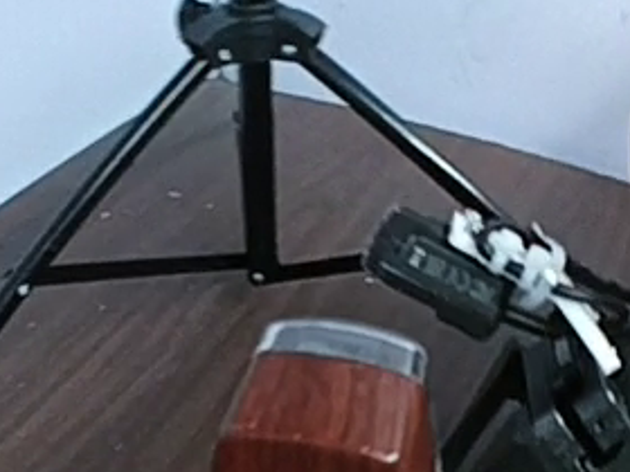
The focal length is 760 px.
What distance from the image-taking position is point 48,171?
642 mm

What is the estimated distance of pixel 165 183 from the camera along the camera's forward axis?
0.616m

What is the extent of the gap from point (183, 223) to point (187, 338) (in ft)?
0.424

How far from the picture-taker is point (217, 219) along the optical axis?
1.874 ft

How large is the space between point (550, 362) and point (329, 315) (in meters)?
0.233

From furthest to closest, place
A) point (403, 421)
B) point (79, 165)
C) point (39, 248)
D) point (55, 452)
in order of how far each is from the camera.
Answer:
point (79, 165)
point (55, 452)
point (39, 248)
point (403, 421)

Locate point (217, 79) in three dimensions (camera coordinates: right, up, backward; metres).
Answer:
(-0.104, 0.168, -0.799)

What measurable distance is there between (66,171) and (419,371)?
0.542m

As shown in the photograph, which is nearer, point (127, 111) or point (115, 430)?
point (115, 430)

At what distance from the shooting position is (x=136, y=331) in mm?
463

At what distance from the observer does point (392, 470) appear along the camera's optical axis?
5.51 inches

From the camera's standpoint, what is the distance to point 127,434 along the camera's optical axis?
39.2 centimetres

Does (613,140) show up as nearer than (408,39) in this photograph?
Yes

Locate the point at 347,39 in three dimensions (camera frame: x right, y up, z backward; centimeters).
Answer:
(3.2, 20.6, -77.5)

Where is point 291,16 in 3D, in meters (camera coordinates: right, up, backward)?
(-0.012, 0.108, -0.363)

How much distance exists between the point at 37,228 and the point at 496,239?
0.422 meters

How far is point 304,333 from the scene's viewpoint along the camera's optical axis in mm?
167

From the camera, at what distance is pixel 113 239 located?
1.800 ft

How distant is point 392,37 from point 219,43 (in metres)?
0.424

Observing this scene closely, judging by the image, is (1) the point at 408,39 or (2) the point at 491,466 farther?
(1) the point at 408,39

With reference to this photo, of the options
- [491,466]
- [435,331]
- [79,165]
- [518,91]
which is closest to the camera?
[491,466]

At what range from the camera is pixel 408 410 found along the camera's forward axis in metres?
0.151

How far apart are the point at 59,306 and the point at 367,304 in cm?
20.4
